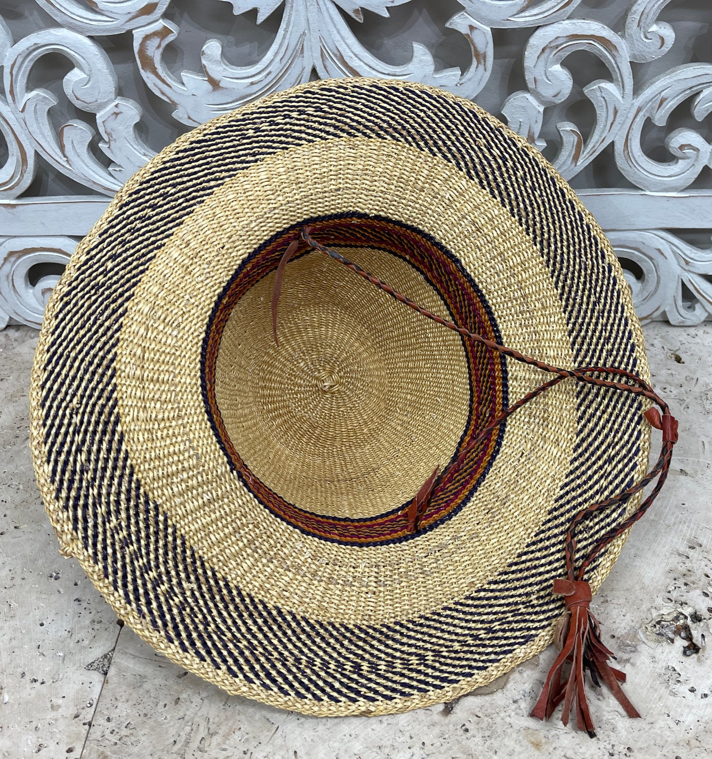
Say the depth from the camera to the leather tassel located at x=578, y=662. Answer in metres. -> 0.652 m
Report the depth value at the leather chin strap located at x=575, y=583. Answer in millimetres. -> 660 mm
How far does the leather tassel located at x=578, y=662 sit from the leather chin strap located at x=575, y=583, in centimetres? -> 4.9 cm
